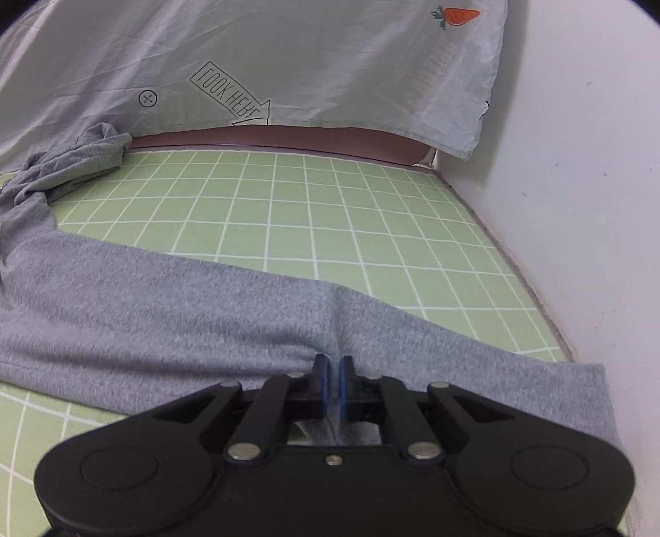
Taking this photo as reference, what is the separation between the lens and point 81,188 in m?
0.268

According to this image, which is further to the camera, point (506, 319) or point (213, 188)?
point (213, 188)

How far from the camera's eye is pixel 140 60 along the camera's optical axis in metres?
0.265

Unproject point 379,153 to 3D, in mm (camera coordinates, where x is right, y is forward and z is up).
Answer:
(65, 439, 206)

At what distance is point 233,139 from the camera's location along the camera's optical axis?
394mm

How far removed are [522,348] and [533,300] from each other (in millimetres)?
77

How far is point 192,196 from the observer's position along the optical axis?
28.1 centimetres

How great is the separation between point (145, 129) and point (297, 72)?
0.769ft

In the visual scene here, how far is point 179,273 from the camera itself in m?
0.194

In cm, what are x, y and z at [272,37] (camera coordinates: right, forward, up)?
(-8.2, 28.9, 31.7)

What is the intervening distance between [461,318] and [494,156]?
238 millimetres

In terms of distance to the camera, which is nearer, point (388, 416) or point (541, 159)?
point (388, 416)

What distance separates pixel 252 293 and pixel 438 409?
5.60 inches

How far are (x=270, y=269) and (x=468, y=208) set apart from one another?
11.57 inches

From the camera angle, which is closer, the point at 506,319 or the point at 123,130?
the point at 506,319

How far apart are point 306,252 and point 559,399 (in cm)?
21.7

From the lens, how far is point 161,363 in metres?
0.132

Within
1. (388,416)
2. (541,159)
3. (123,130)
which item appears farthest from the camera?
(123,130)

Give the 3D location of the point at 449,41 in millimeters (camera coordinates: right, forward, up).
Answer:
(156, 302, 338)

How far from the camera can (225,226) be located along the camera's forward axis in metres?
0.254

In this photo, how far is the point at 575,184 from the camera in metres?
0.210

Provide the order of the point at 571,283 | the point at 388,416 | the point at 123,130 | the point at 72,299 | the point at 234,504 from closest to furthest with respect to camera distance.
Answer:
the point at 234,504 → the point at 388,416 → the point at 72,299 → the point at 571,283 → the point at 123,130

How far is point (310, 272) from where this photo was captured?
0.229 metres
